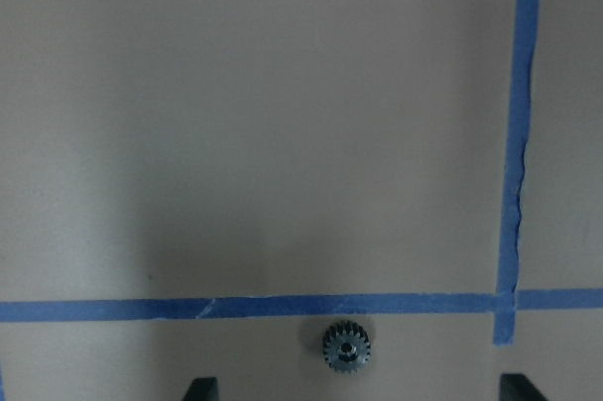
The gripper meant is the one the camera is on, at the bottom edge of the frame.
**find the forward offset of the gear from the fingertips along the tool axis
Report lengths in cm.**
Around 4.9 centimeters.

